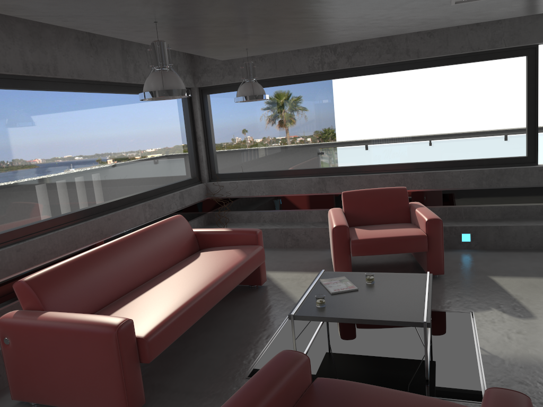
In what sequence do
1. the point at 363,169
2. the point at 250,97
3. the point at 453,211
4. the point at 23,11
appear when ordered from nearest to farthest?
1. the point at 23,11
2. the point at 250,97
3. the point at 453,211
4. the point at 363,169

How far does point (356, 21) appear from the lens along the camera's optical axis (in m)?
4.21

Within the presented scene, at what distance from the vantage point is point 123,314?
139 inches

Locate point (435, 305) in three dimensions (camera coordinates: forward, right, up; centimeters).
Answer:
(440, 153, -95)

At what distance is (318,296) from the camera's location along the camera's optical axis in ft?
11.8

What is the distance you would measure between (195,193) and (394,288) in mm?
4099

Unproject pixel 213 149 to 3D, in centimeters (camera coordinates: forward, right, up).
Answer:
(753, -92, 86)

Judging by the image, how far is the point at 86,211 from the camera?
511cm

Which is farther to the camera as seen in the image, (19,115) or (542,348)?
(19,115)

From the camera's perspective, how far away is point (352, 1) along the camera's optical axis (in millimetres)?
3466

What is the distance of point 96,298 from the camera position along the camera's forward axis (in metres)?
3.80

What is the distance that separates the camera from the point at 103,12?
3113 mm

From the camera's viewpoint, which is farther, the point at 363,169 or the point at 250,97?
the point at 363,169

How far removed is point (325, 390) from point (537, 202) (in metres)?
4.93

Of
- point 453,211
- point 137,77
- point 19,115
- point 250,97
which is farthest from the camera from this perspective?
point 453,211

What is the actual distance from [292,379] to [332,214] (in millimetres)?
3545

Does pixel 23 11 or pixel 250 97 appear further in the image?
pixel 250 97

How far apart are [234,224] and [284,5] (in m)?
4.40

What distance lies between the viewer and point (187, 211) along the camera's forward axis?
6949 millimetres

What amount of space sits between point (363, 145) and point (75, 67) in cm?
390

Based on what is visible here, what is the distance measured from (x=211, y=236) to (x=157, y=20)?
2548 mm

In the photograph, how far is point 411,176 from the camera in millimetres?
6443

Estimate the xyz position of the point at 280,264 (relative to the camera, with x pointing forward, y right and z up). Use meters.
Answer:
(6.09, 0.12, -0.79)
